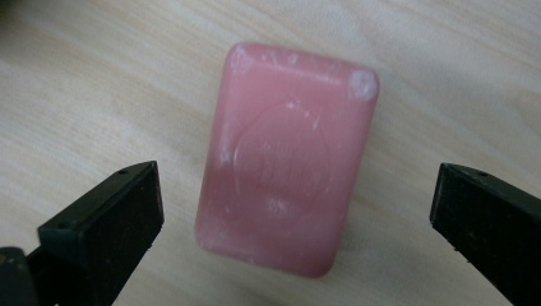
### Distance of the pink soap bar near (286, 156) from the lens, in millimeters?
In camera coordinates, the pink soap bar near (286, 156) has a depth of 92 millimeters.

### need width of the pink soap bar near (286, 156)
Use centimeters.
To fit around the pink soap bar near (286, 156), the fingers should spread 5.1 centimeters.

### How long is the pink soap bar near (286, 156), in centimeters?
The estimate for the length of the pink soap bar near (286, 156) is 7.5 centimeters.

